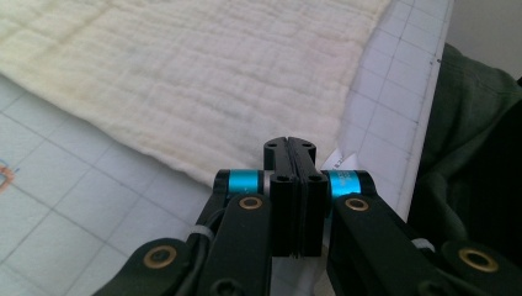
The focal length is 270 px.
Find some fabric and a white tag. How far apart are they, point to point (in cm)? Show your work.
Fabric: pixel (203, 77), depth ≈ 13.7 cm
White tag: pixel (340, 163), depth ≈ 11.5 cm
Gap across the image ≈ 7.7 cm
Depth gap = 13.7 − 11.5 = 2.2 cm
Straight-line distance = √(gap across the image² + depth gap²) = √(7.7² + 2.2²) = 8.0 cm
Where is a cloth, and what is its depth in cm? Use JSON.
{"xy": [477, 91], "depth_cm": 25.5}
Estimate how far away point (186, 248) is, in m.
0.060
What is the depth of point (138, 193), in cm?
10.3
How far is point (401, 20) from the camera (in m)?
0.187
